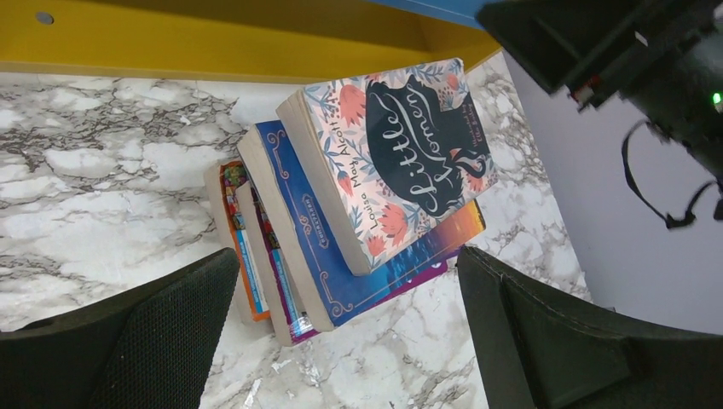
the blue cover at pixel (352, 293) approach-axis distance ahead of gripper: 39 millimeters.
